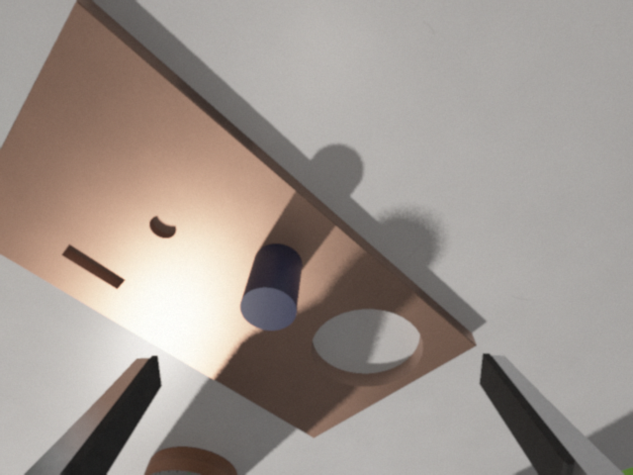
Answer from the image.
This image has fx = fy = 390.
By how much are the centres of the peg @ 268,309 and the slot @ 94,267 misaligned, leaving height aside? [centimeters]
7.9 cm
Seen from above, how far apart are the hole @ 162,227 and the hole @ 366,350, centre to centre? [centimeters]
10.7 cm
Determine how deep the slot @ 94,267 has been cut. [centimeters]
0.5 cm
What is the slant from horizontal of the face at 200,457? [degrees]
90°
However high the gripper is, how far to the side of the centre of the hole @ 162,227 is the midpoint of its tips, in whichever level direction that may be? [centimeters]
6.4 cm
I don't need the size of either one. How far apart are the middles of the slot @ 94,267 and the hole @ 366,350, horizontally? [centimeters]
12.6 cm
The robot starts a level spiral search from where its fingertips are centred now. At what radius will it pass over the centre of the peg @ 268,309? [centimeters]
2.5 cm
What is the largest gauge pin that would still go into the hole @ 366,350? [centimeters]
5.2 cm
